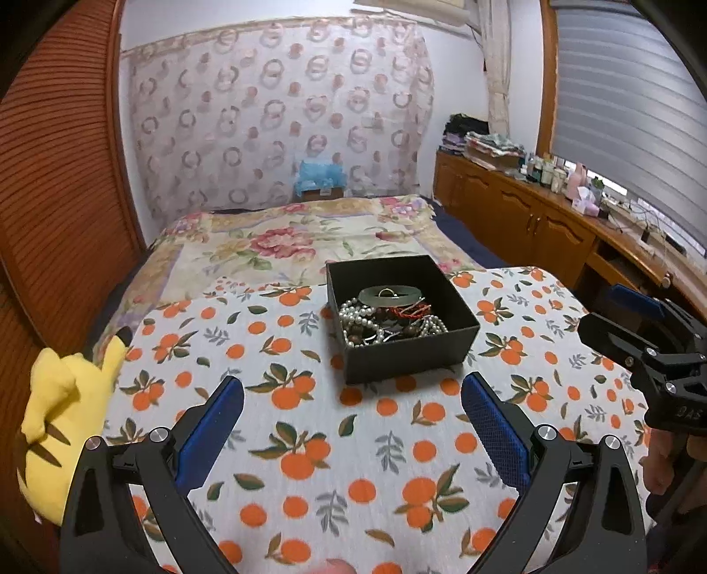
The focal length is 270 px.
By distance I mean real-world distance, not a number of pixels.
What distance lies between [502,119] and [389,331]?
2147mm

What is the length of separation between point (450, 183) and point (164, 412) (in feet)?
7.323

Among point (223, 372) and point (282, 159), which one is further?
point (282, 159)

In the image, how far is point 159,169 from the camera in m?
1.479

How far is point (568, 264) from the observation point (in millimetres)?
1038

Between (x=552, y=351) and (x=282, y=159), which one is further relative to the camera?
(x=282, y=159)

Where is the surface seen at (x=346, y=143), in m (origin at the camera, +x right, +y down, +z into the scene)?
(-0.054, -1.179, 1.805)

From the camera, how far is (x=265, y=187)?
185.8cm

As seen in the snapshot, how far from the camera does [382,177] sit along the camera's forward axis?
1.977 meters

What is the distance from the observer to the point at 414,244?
1060 mm

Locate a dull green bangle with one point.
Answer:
(390,295)

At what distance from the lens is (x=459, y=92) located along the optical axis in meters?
1.623

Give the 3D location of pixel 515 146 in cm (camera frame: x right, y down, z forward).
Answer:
(105.4, -100.3, 133.3)

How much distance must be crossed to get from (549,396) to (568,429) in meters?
0.046

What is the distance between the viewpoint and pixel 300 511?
156mm

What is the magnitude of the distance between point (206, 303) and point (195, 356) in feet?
0.291

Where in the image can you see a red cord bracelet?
[409, 310]

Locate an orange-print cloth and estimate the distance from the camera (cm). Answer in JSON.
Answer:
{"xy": [336, 446], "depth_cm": 20.2}

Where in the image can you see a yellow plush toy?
(66, 424)

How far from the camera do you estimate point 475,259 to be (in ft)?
3.258

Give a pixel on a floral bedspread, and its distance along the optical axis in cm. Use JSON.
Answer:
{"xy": [301, 239], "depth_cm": 108.2}

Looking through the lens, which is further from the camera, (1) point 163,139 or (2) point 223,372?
(1) point 163,139
